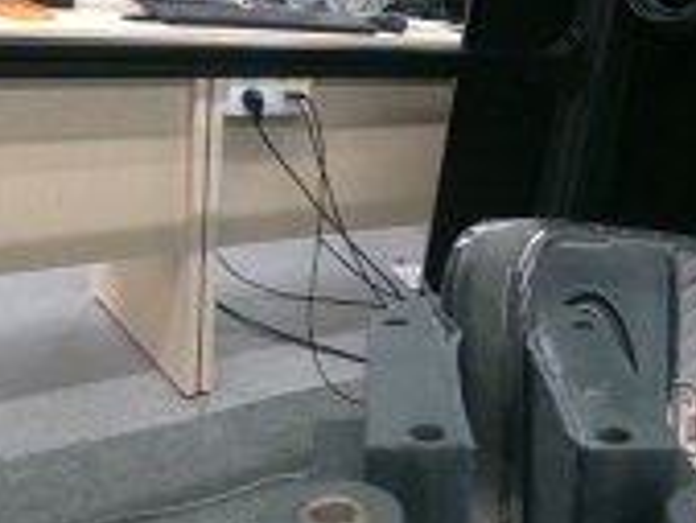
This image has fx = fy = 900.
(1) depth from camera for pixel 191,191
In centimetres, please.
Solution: 171.7 centimetres.
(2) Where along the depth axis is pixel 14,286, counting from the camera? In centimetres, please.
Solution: 233.8 centimetres.
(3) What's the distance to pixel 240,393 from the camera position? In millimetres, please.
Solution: 1923 millimetres.
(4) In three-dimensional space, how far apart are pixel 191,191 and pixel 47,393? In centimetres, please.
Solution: 53.8 centimetres.
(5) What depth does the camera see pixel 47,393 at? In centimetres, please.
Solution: 186.8 centimetres.
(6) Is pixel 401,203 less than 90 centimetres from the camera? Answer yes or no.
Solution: No.
